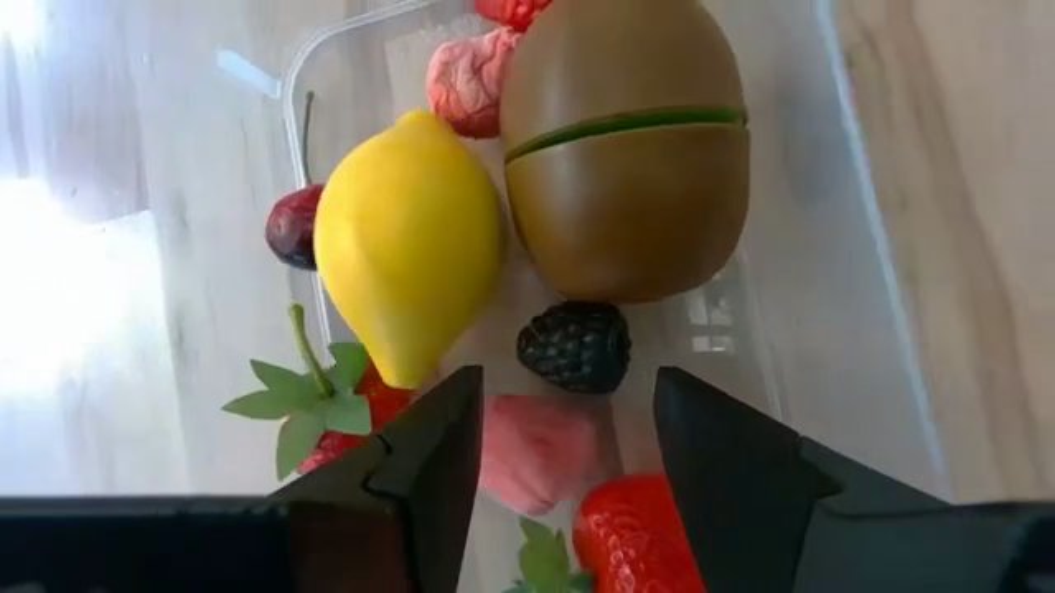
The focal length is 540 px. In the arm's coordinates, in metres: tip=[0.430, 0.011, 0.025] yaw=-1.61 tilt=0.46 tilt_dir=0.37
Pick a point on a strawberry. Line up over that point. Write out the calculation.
Strawberry: pixel (628, 534)
Where the gripper would land: (587, 389)
Offset right in the image ≈ 0.009 m
Offset up in the image ≈ -0.033 m
Image right, in the arm's axes = (cos(yaw), sin(yaw)) = (cos(-1.61), sin(-1.61)) = (-0.039, -0.999)
Image up, in the arm's axes = (-sin(yaw), cos(yaw)) = (0.999, -0.039)
Move = offset right × image right + offset up × image up = 0.009 × (-0.039, -0.999) + (-0.033) × (0.999, -0.039) = (-0.033, -0.008) m
Target = tip + move = (0.430, 0.011) + (-0.033, -0.008) = (0.397, 0.003) m
Distance to move = √((-0.033)² + (-0.008)²) = 0.034 m
Lined up already (within 0.02 m)? 0.034 ≥ 0.02, so no
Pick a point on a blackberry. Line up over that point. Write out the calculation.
Blackberry: pixel (572, 343)
Where the gripper would land: (587, 389)
Offset right in the image ≈ -0.002 m
Offset up in the image ≈ 0.011 m
Image right, in the arm's axes = (cos(yaw), sin(yaw)) = (cos(-1.61), sin(-1.61)) = (-0.039, -0.999)
Image up, in the arm's axes = (-sin(yaw), cos(yaw)) = (0.999, -0.039)
Move = offset right × image right + offset up × image up = -0.002 × (-0.039, -0.999) + 0.011 × (0.999, -0.039) = (0.011, 0.002) m
Target = tip + move = (0.430, 0.011) + (0.011, 0.002) = (0.441, 0.013) m
Distance to move = √(0.011² + 0.002²) = 0.011 m
Lined up already (within 0.02 m)? 0.011 < 0.02, so yes
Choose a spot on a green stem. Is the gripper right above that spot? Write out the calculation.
Green stem: pixel (320, 379)
Where the gripper would land: (587, 389)
Offset right in the image ≈ -0.075 m
Offset up in the image ≈ 0.001 m
Image right, in the arm's axes = (cos(yaw), sin(yaw)) = (cos(-1.61), sin(-1.61)) = (-0.039, -0.999)
Image up, in the arm's axes = (-sin(yaw), cos(yaw)) = (0.999, -0.039)
Move = offset right × image right + offset up × image up = -0.075 × (-0.039, -0.999) + 0.001 × (0.999, -0.039) = (0.004, 0.075) m
Target = tip + move = (0.430, 0.011) + (0.004, 0.075) = (0.434, 0.086) m
Distance to move = √(0.004² + 0.075²) = 0.075 m
Lined up (within 0.02 m)? 0.075 ≥ 0.02, so no
